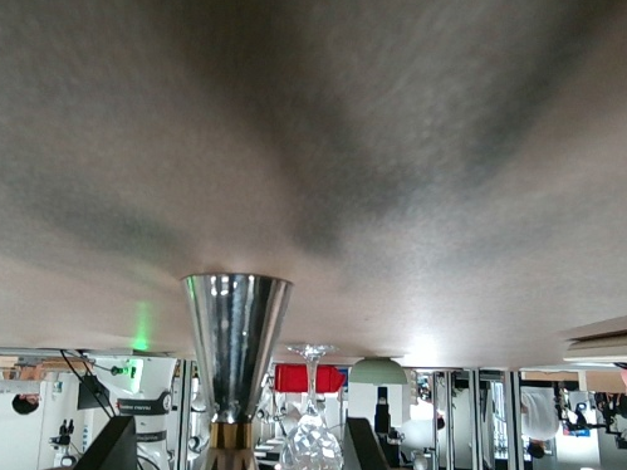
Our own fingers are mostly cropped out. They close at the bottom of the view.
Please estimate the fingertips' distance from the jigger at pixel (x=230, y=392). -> approximately 2.1 centimetres
